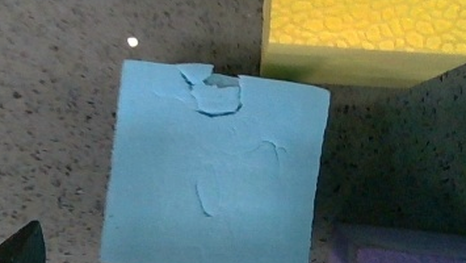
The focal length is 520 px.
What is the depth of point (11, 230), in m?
0.199
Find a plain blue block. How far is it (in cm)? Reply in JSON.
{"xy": [215, 154], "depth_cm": 14.0}
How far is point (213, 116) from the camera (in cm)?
14.1
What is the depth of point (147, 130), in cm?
14.2
